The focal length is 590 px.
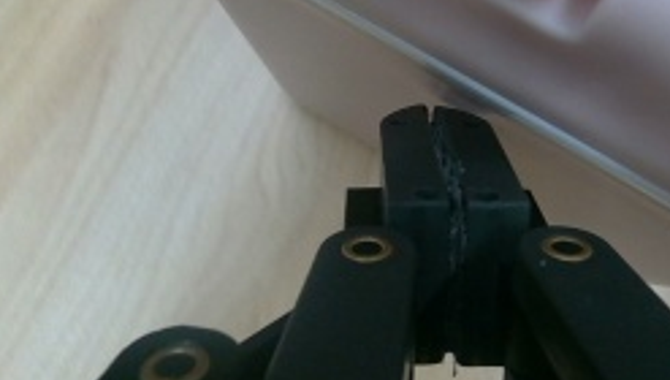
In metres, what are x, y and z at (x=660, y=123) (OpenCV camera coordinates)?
(0.052, -0.011, 0.089)

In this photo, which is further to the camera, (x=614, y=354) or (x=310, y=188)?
(x=310, y=188)

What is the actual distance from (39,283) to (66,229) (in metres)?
0.020

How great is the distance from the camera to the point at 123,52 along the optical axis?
8.57 inches

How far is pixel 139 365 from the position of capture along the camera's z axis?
64mm

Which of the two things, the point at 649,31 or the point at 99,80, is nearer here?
the point at 649,31

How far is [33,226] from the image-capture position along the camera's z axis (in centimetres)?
21.3

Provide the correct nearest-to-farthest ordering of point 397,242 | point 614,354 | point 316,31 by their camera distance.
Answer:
point 614,354, point 397,242, point 316,31

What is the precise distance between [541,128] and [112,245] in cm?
16.3

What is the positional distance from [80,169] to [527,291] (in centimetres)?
18.1

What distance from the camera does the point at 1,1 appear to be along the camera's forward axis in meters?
0.225

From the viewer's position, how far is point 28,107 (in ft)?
0.716

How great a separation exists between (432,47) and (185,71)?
0.455ft

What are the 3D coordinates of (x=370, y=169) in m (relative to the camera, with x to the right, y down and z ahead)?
(0.013, -0.007, 0.204)

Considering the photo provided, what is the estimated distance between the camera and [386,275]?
0.243 ft

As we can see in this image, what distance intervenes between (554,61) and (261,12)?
72 mm

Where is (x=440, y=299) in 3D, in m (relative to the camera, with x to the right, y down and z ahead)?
(0.016, 0.016, 0.087)

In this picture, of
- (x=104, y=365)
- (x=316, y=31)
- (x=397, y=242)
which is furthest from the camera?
(x=104, y=365)

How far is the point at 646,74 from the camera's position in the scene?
0.279 feet

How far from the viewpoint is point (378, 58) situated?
0.107 meters

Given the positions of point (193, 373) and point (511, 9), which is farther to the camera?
point (511, 9)

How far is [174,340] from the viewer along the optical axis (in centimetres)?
6.7
